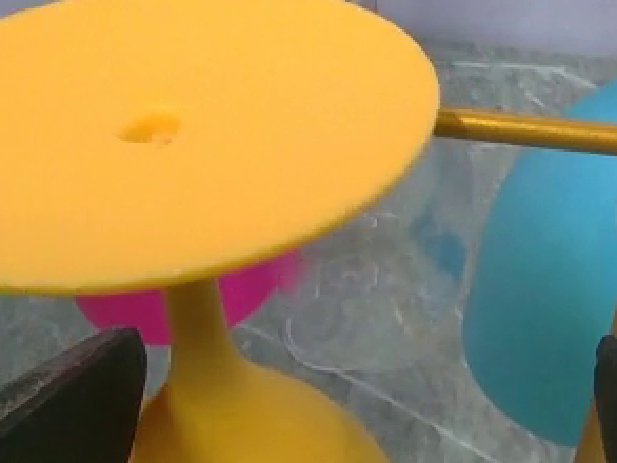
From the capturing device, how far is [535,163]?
0.24 m

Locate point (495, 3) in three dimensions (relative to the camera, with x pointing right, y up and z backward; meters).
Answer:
(0.181, 0.220, -0.786)

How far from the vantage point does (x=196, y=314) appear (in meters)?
0.13

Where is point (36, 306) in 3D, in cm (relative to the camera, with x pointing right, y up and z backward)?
(-17.7, -4.9, -55.4)

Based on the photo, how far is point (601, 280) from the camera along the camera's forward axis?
216 millimetres

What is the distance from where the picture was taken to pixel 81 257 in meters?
0.09

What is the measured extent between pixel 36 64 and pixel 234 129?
0.111 ft

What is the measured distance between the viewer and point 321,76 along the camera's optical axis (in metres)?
0.11

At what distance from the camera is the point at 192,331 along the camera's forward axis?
0.14m

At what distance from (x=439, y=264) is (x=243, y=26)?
0.511ft

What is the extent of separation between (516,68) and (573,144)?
0.66m

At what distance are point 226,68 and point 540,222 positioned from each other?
13.9cm

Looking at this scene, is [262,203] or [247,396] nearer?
[262,203]

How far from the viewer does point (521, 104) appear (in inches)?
27.38

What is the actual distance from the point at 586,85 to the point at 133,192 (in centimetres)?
68.4

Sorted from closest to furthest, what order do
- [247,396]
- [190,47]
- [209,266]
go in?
[209,266]
[190,47]
[247,396]

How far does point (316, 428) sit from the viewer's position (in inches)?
6.13

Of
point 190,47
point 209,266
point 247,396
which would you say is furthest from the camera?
point 247,396

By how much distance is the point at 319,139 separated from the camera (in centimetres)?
10.0

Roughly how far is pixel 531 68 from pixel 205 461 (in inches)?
26.09

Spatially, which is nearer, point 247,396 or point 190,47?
point 190,47

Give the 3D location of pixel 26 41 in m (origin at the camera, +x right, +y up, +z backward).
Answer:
(-0.041, 0.028, -0.123)
